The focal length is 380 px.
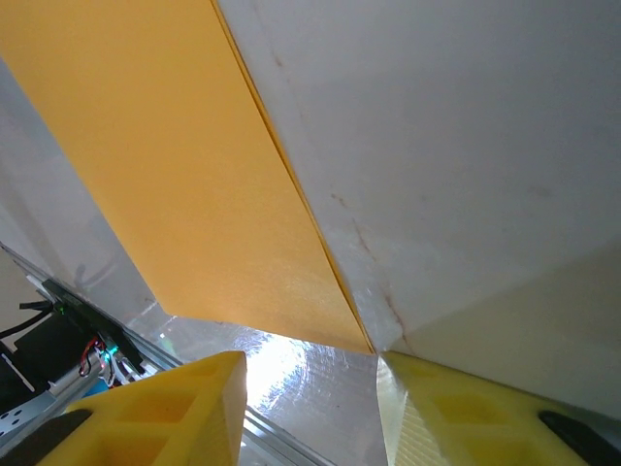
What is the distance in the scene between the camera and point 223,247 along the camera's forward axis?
0.108 m

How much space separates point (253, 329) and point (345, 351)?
0.042 meters

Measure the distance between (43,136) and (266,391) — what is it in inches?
5.76

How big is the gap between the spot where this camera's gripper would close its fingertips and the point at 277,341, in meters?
0.035

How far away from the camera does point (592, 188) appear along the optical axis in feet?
0.139

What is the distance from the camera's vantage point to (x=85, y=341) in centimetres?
39.9

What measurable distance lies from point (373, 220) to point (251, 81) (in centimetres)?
3.2

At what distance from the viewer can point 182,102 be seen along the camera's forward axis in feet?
0.263

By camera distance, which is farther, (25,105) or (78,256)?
(78,256)

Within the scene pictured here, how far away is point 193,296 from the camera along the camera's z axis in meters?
0.151

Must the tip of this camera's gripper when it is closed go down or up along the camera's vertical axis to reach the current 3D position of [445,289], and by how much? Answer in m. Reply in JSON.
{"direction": "up", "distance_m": 0.024}

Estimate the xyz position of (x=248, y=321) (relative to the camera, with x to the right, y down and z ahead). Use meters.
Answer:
(-0.020, 0.030, 0.131)

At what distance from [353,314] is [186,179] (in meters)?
0.054

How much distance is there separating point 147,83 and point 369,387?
97mm

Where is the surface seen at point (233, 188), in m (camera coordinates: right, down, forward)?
(-0.017, -0.010, 0.087)

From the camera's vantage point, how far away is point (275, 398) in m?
0.170

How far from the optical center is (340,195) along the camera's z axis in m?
0.068

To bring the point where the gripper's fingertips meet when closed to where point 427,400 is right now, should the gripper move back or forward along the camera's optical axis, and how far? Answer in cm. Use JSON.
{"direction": "back", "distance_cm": 2.7}

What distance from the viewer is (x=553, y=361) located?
0.198 ft

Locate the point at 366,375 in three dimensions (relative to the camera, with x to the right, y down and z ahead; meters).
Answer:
(0.016, 0.039, 0.104)

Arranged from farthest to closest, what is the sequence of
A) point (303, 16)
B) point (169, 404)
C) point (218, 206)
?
point (218, 206)
point (169, 404)
point (303, 16)

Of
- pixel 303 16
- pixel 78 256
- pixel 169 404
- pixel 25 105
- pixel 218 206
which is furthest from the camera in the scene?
pixel 78 256

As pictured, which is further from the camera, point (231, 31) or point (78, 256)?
point (78, 256)

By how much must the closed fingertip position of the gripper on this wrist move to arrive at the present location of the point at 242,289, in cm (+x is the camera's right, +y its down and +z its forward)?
(-2.2, -1.6, 2.5)

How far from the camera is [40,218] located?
267mm

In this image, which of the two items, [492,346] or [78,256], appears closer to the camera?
[492,346]
